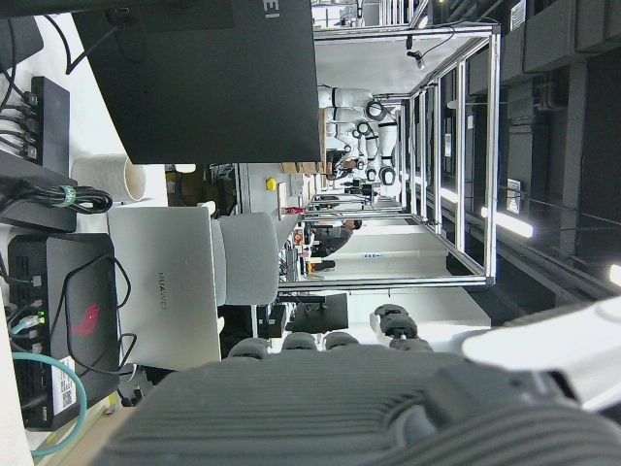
Which object, the spot at pixel (174, 301) or the spot at pixel (248, 49), has more distance to the camera? the spot at pixel (174, 301)
The spot at pixel (177, 322) or the spot at pixel (17, 300): which one is farther away from the camera? the spot at pixel (177, 322)
If you measured straight from the spot at pixel (177, 322) to the spot at pixel (35, 93) with a ruler, what would you get? Roughly is fine. 43 cm
